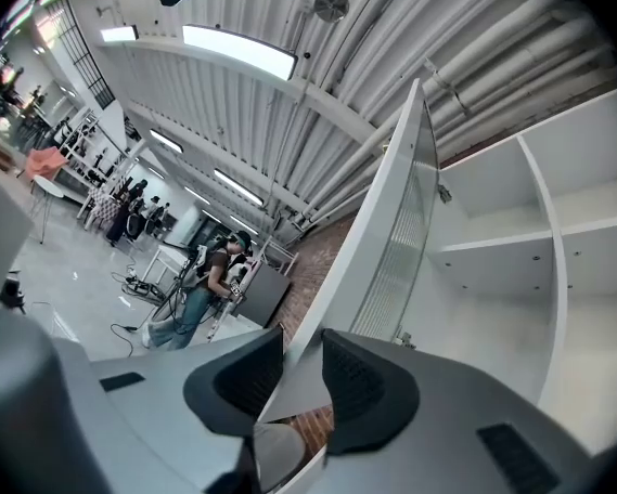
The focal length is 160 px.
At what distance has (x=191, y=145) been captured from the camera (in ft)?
8.86

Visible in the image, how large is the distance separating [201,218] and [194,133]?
2.57 metres

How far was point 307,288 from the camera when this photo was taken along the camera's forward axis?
178.7cm

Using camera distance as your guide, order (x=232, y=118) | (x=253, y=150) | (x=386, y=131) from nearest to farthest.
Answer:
(x=386, y=131) → (x=232, y=118) → (x=253, y=150)

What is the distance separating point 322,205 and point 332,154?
70.9 cm

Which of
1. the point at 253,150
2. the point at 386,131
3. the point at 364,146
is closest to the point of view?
the point at 386,131

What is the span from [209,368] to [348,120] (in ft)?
5.32

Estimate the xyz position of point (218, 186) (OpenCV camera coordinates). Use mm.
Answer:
(-2269, -1546, 3723)

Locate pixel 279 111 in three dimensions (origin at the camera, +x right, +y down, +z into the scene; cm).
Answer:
(-32.2, -155.7, 155.8)

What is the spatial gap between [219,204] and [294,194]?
8.525ft

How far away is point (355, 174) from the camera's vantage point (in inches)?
60.88

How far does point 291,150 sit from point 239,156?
1331 mm

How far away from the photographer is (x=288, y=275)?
2919mm

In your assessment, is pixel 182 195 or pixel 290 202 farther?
pixel 182 195

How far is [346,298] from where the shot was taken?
0.343 ft

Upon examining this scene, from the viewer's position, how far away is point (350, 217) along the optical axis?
1.93m

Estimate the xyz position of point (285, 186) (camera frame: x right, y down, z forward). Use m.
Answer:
(-0.427, -1.144, 2.999)

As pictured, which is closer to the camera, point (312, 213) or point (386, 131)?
point (386, 131)

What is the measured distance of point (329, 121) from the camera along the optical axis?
1.46 m

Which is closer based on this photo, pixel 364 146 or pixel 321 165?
pixel 364 146

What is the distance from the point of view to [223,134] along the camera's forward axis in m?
2.31

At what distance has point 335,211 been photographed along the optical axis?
82.84 inches

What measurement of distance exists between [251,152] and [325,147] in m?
1.43
